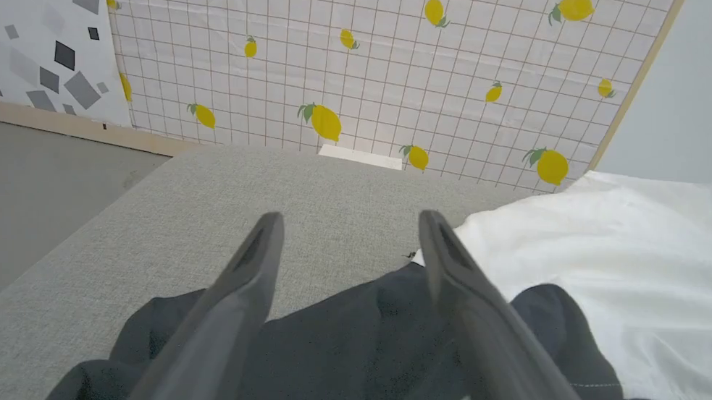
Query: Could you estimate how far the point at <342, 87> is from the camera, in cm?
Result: ~87.9 centimeters
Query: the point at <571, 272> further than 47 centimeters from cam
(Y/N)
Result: N
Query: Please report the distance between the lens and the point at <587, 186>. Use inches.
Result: ~15.5 inches
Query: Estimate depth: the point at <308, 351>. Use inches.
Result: ~8.1 inches
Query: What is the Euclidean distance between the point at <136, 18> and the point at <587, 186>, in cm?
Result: ~100.9 centimeters
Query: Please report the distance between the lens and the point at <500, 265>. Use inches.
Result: ~11.6 inches
